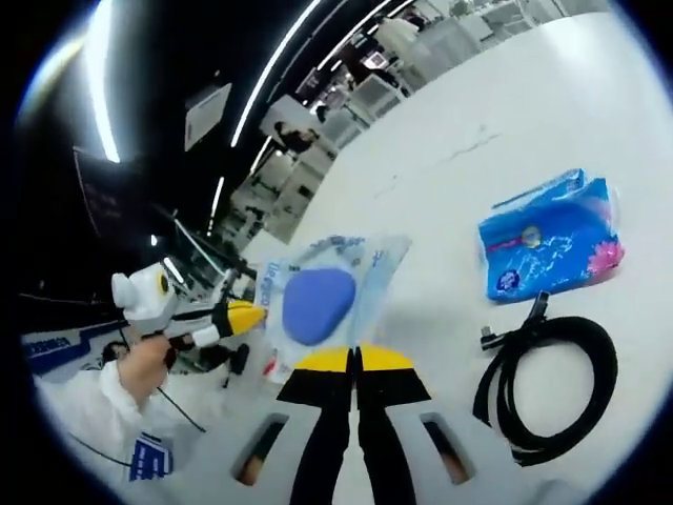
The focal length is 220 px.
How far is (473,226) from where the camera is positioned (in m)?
0.215

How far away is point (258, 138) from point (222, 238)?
2376 millimetres

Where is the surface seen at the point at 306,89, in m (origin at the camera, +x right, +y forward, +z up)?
(-0.678, 2.919, 2.542)

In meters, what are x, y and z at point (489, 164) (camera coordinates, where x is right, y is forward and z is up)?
(0.185, 0.236, 0.108)

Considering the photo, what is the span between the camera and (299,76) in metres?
3.769

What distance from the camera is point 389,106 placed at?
2.191 metres

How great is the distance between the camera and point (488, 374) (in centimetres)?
11.5

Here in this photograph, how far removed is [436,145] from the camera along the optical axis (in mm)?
367

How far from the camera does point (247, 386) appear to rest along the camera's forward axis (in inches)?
16.83

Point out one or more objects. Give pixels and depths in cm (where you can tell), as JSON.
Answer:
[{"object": "blue tissue pack", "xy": [547, 247]}, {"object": "bag", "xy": [315, 300], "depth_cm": 19.5}, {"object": "coiled black cable", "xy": [542, 384]}]

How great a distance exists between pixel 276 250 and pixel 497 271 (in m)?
2.171

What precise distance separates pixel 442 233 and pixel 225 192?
514.7cm

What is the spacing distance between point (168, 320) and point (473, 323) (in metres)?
0.319

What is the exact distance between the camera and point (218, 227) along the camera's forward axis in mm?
4437

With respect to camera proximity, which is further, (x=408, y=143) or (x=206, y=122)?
(x=206, y=122)

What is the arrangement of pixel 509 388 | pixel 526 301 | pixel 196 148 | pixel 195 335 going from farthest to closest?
pixel 196 148
pixel 195 335
pixel 526 301
pixel 509 388

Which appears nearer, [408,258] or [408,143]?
[408,258]

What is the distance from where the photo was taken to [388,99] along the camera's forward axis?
6.949 ft
